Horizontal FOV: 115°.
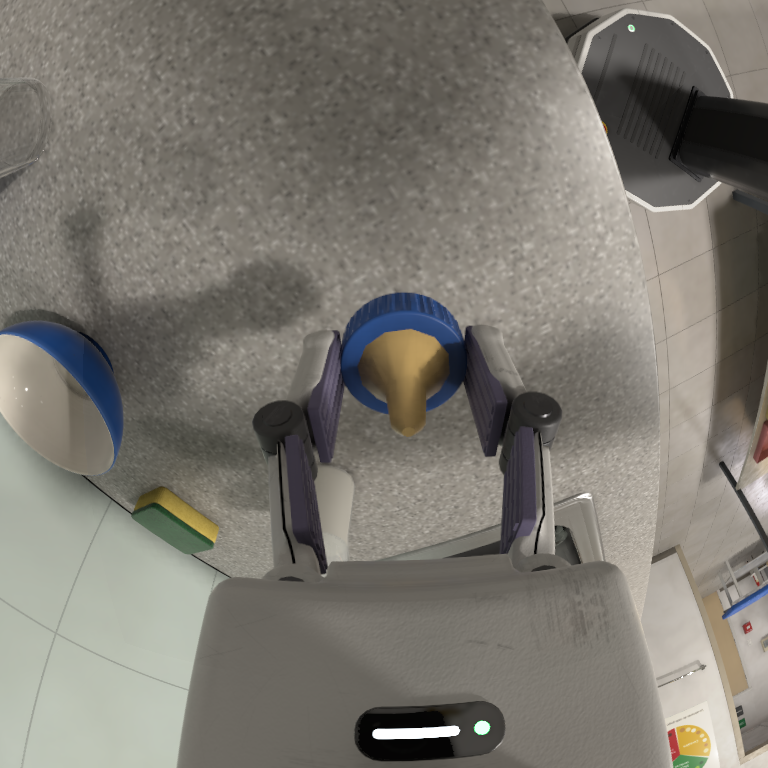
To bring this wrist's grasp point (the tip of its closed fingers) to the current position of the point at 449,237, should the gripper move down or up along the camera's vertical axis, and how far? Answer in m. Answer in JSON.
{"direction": "up", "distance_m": 0.085}

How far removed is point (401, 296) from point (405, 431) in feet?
0.162

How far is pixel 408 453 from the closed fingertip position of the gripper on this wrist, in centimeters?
20.6

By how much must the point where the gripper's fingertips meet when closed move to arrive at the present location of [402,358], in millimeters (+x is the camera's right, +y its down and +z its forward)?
(-1, -5, -10)

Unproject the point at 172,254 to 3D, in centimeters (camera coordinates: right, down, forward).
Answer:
(-14.1, -8.6, 21.9)

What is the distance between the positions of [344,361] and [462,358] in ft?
0.140

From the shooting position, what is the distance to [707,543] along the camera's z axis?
104.67 inches

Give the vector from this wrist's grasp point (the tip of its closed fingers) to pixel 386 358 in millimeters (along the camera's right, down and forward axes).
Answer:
(-6, -5, -8)

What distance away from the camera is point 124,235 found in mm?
207

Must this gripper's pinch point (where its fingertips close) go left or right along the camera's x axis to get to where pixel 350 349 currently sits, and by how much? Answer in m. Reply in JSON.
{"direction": "left", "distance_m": 0.019}

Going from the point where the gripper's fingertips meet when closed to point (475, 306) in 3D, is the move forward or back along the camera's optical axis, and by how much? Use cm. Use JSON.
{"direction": "forward", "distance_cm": 10.9}

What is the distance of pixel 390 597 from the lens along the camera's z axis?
0.166ft

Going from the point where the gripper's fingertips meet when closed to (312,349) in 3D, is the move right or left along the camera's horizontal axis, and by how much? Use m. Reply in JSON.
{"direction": "left", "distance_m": 0.032}

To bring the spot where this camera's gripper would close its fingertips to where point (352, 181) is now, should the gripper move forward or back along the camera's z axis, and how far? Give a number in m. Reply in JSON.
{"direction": "forward", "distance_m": 0.060}

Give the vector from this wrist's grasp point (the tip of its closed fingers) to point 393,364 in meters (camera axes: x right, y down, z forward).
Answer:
(-0.004, -0.003, -0.010)

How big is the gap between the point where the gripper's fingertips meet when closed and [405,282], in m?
0.116

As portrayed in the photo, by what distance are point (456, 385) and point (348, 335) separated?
4.5 centimetres

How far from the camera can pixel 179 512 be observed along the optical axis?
14.79 inches

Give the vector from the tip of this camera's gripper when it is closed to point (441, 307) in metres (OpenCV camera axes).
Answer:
(0.014, -0.025, 0.003)

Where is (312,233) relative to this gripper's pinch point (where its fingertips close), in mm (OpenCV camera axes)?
(-50, -87, 79)
